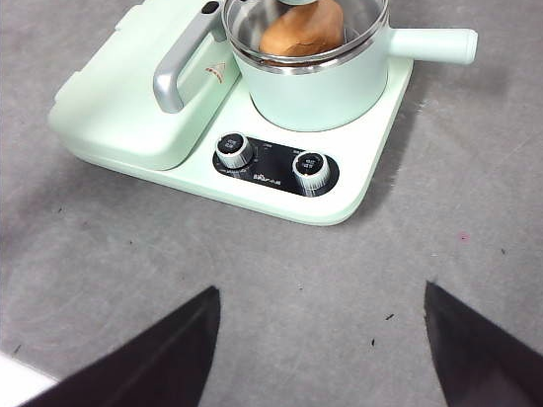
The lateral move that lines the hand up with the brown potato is 11 millimetres to the left.
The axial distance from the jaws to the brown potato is 343 millimetres.
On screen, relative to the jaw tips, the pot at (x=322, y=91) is higher.
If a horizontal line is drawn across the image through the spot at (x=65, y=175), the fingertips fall below it.
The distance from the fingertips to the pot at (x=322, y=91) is 310 millimetres.
